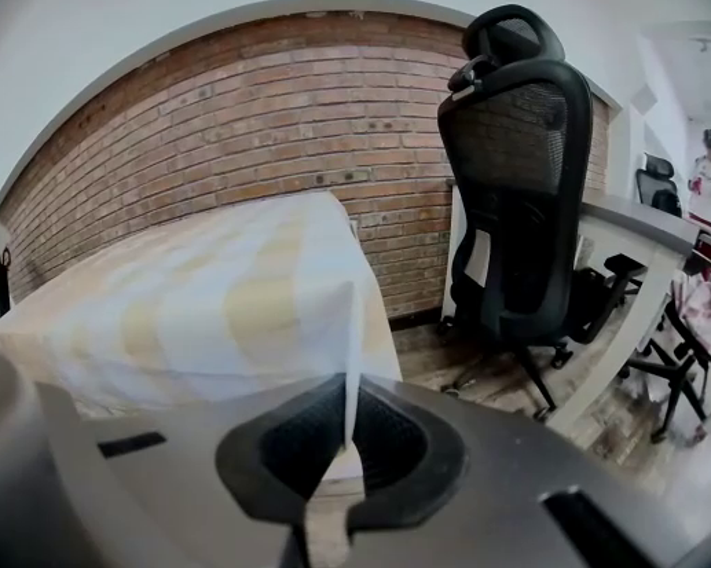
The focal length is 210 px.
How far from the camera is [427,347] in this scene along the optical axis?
1000 mm

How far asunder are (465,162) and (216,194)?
2.875 feet

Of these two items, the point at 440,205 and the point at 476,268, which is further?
the point at 440,205

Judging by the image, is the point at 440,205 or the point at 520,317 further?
the point at 440,205

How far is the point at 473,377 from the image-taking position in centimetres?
80.4

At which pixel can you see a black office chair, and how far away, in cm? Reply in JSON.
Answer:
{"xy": [517, 182], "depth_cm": 37.7}

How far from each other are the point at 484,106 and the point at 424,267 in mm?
721

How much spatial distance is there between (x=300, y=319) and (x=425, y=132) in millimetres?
898

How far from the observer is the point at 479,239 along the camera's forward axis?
0.551 metres

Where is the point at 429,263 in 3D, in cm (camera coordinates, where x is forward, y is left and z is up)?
(97.0, -35.8, 9.7)

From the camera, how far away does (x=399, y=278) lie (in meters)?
0.980

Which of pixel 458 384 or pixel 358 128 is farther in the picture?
pixel 458 384

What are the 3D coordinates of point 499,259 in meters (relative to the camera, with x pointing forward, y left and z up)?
(0.498, -0.391, 0.063)

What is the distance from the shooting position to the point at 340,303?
109 millimetres

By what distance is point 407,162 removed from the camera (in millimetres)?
735

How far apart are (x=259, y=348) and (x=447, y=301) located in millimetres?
1077

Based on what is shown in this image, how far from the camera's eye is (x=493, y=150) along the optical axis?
38.8 cm

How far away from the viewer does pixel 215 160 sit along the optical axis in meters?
0.608
